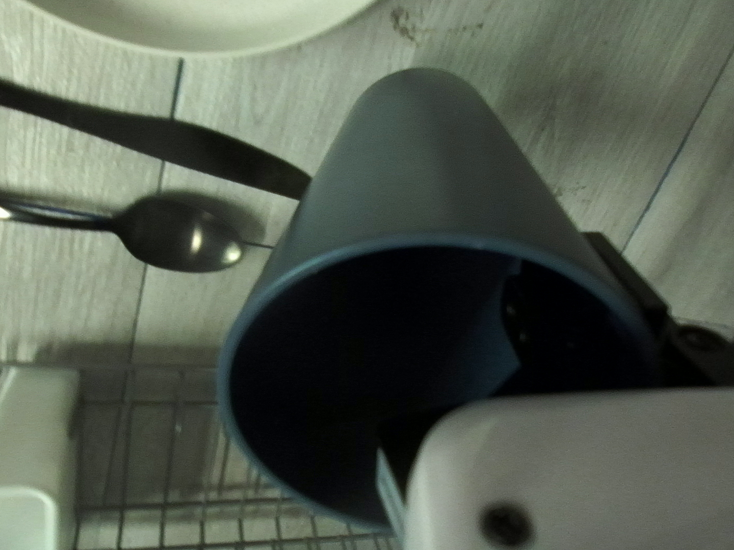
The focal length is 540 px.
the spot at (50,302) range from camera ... 289 mm.
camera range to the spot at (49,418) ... 262 mm.
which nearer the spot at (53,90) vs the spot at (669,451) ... The spot at (669,451).
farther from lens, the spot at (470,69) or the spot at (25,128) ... The spot at (470,69).
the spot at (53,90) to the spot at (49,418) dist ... 155 mm.
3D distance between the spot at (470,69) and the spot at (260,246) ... 148 mm.
